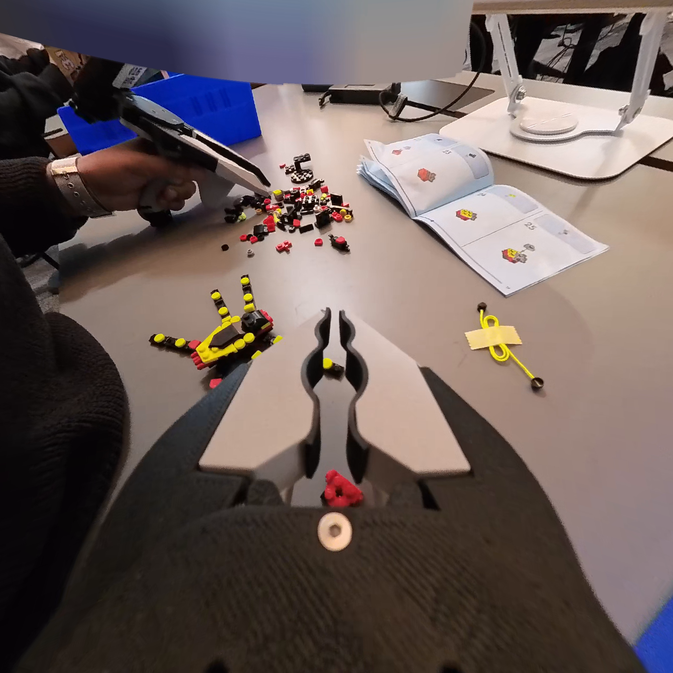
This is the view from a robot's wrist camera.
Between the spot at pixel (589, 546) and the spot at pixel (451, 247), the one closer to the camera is the spot at pixel (589, 546).
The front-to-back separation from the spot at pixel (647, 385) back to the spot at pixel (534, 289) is 0.054 metres.
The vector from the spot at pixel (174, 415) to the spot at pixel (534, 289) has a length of 0.289 metres.
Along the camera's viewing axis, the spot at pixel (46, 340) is 0.198 metres out.
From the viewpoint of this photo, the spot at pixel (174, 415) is 0.204 metres away.
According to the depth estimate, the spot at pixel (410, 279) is 0.249 metres from the camera.
